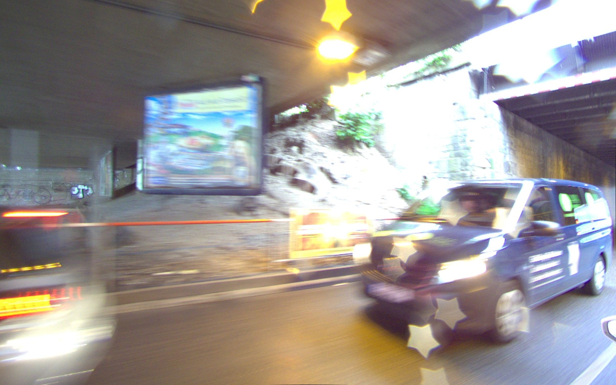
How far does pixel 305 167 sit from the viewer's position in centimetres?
1061

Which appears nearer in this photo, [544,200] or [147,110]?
[544,200]

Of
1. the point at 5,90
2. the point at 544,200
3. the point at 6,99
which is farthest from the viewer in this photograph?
the point at 6,99

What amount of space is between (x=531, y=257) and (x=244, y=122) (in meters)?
6.57

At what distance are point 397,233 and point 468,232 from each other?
82cm

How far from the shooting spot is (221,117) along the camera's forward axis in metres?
8.31

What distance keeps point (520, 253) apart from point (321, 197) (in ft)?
19.0

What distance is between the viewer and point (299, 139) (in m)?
12.6

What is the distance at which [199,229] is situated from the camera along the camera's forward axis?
23.6ft

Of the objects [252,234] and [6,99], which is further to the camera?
[6,99]

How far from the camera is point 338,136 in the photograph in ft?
40.4

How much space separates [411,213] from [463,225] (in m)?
1.26

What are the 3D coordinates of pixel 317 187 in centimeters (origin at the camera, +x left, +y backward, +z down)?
(-21, -969, -22)

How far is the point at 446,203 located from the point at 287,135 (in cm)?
866

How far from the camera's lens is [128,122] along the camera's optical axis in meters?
14.3

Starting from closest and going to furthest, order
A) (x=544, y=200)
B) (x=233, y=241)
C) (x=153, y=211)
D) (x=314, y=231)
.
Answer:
(x=544, y=200), (x=314, y=231), (x=233, y=241), (x=153, y=211)

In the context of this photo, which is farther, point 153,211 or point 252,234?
point 153,211

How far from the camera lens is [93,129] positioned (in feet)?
51.8

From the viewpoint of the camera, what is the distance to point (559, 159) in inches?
628

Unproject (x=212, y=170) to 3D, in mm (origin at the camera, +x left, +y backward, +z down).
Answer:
(2590, -8393, -627)

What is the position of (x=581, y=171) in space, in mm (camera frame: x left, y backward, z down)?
(-16556, -19302, -1354)

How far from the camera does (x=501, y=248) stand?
3428mm

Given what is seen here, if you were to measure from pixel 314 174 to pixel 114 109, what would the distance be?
26.1 feet
